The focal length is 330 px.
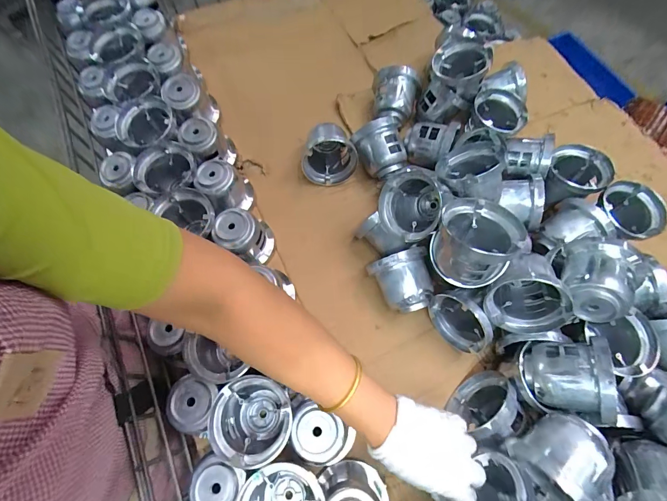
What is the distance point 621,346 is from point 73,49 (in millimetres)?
1015

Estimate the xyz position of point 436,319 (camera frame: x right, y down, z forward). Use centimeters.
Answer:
(15.6, 10.4, 50.4)

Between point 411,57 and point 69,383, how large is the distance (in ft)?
2.966

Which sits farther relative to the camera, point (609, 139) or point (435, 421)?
point (609, 139)

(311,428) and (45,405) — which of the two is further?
(311,428)

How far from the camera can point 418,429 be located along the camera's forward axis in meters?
0.339

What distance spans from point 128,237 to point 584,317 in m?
0.496

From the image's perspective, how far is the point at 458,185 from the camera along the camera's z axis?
0.468 m

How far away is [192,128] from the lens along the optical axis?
536 millimetres

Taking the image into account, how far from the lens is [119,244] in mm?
209

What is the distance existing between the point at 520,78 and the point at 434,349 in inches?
19.73

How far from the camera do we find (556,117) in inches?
26.23

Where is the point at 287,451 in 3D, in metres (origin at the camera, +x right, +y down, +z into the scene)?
(-0.054, 0.234, 0.389)

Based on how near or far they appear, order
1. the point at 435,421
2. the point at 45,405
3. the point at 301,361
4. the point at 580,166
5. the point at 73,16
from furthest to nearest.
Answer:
the point at 73,16 > the point at 580,166 > the point at 435,421 > the point at 301,361 > the point at 45,405

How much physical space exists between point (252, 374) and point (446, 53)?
0.604m

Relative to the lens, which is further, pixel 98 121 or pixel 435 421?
pixel 98 121

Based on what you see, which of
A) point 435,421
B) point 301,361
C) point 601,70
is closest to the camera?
point 301,361

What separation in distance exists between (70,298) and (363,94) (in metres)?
0.631

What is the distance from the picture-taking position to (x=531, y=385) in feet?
1.311

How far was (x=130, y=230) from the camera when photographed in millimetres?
215

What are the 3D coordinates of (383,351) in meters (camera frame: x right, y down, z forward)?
(0.074, 0.149, 0.492)

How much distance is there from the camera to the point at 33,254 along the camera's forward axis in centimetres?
17.6

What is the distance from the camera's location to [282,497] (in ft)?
1.347
